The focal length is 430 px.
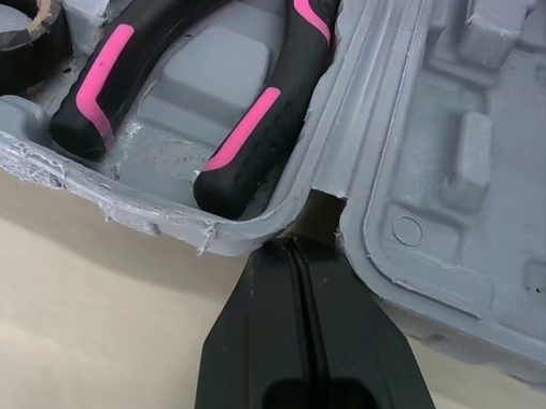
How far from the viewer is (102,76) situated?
94 millimetres

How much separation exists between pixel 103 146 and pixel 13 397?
0.055 meters

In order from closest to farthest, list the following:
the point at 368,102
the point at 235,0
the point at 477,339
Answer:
the point at 477,339 → the point at 368,102 → the point at 235,0

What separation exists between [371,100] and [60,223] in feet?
0.256

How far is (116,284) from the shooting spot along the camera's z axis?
0.093m

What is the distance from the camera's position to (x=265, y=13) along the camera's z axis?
124mm

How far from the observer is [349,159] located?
0.301 feet

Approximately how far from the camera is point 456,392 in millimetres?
91

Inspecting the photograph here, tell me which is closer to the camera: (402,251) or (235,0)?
(402,251)

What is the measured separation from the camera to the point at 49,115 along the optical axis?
0.096 meters

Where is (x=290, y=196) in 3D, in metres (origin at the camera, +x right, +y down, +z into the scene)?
(0.003, -0.002, 0.085)

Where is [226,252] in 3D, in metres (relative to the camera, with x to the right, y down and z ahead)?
(-0.010, 0.010, 0.086)

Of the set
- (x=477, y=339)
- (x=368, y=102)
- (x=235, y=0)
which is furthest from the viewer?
(x=235, y=0)

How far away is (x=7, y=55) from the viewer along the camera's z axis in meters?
0.093

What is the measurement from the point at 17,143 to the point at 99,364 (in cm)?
4.8

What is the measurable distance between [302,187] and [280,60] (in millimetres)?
40

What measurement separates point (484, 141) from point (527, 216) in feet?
0.071

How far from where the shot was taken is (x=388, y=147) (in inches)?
3.75

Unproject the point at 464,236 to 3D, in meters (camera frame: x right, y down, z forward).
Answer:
(0.045, 0.008, 0.101)

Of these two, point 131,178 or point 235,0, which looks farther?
point 235,0

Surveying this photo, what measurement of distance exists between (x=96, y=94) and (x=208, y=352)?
62 mm

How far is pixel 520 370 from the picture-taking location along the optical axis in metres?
0.084

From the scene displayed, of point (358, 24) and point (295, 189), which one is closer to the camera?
point (295, 189)
